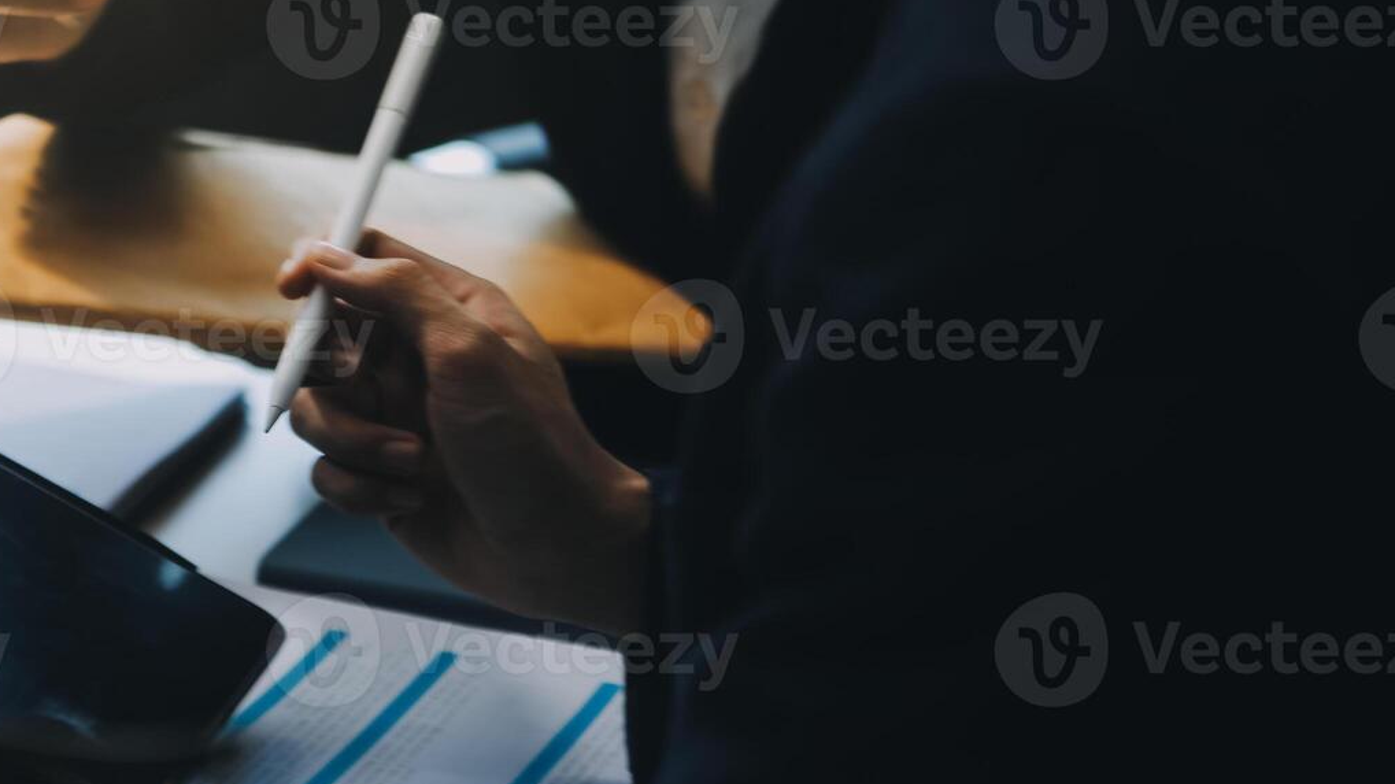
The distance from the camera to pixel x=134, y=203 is 111.9 centimetres.
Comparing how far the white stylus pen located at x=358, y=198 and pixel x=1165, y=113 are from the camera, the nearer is pixel x=1165, y=113.
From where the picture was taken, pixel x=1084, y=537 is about 65.6 centimetres away.
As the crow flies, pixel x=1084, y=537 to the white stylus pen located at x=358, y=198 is 35.4 centimetres.
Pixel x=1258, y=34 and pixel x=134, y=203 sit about 57.2 centimetres from each other.
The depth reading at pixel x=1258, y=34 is 64.5 centimetres.
